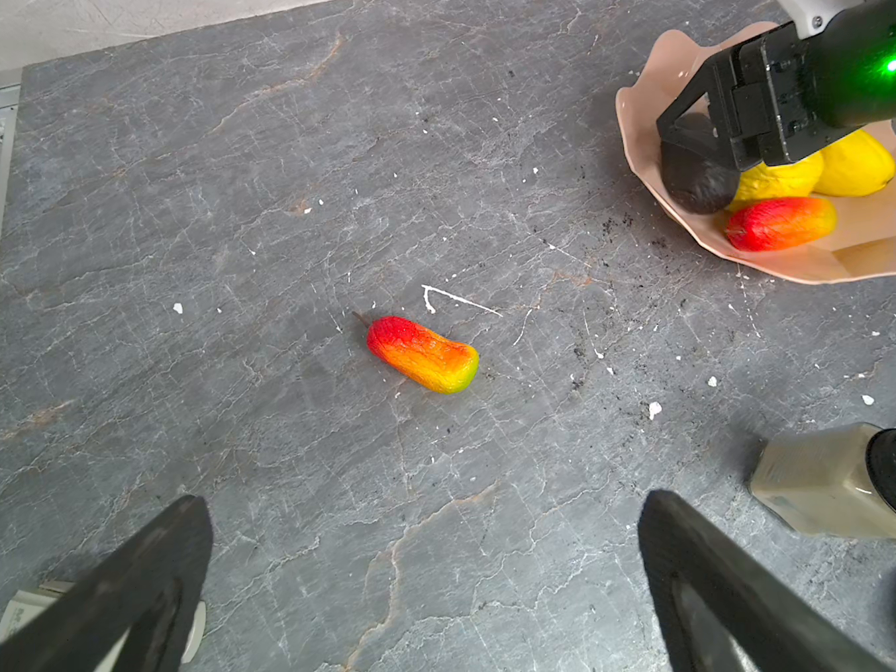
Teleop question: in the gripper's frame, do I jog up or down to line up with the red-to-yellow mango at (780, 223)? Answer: down
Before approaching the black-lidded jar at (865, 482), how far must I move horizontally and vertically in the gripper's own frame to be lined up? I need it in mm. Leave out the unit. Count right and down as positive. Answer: 223, 101
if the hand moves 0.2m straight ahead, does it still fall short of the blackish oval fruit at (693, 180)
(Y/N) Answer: Y
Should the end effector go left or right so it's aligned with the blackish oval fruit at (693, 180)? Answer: right
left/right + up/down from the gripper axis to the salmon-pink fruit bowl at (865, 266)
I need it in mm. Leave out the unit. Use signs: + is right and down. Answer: 332, 56
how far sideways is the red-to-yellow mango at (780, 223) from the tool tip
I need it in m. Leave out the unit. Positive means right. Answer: 0.268
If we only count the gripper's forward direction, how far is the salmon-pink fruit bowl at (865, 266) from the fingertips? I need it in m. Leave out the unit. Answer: 0.234
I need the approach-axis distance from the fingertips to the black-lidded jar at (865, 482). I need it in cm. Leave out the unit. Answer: 9.2
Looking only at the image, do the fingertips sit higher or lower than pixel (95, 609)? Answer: higher
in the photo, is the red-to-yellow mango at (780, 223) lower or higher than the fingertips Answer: higher
